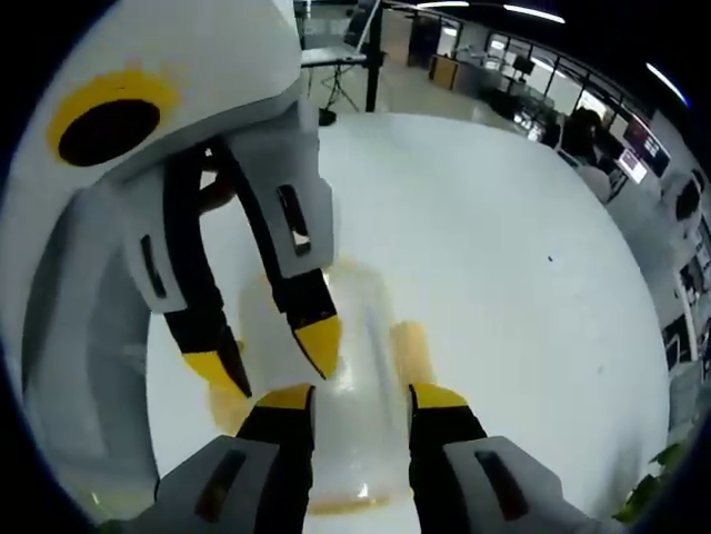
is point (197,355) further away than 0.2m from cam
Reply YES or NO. NO
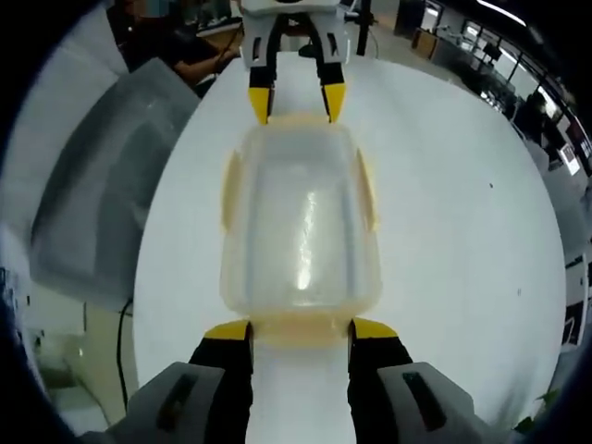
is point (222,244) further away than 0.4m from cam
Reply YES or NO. NO
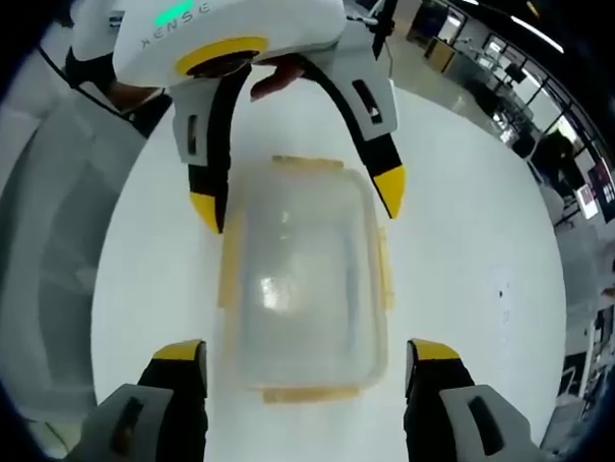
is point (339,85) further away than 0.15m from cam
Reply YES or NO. NO
